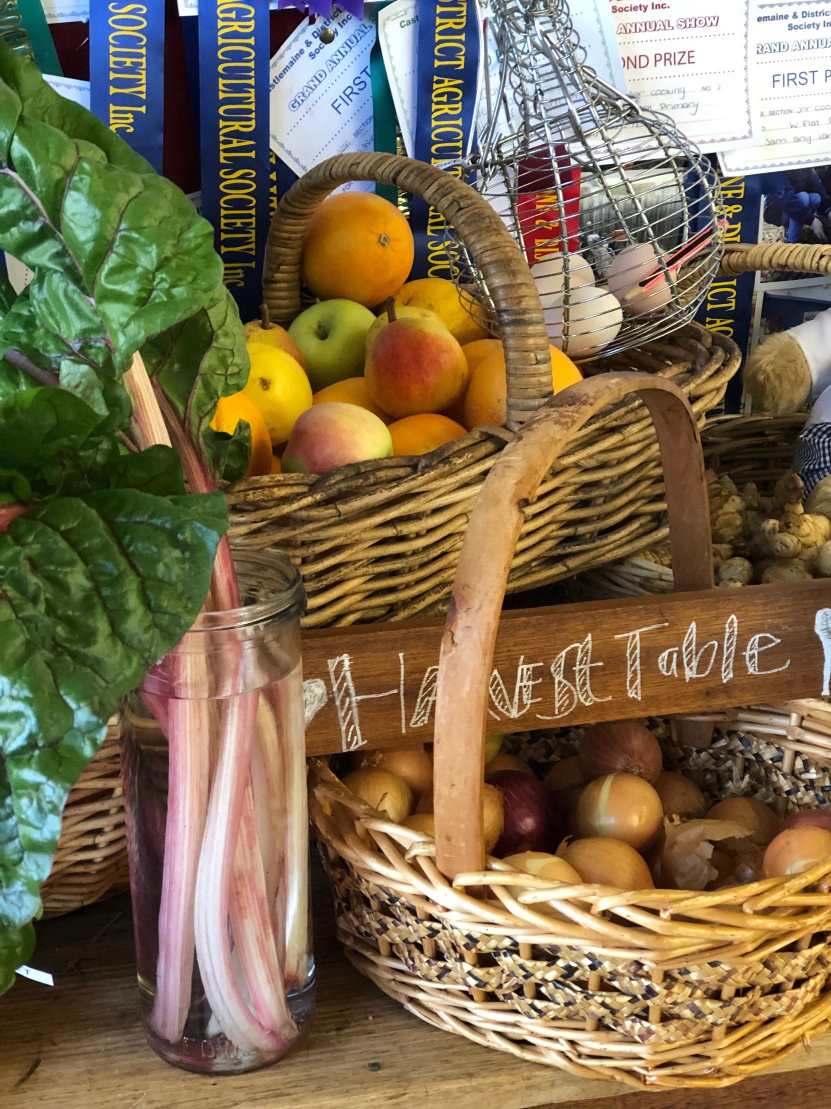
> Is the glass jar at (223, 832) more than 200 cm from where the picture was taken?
no
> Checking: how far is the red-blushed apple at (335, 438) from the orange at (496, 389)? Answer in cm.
Close to 13.1 cm.
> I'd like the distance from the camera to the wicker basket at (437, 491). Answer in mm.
The wicker basket at (437, 491) sits about 932 mm away.
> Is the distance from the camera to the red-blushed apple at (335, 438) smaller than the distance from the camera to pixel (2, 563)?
no
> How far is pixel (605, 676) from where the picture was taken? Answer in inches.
The camera is 36.2 in from pixel (605, 676).
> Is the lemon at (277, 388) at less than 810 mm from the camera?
no
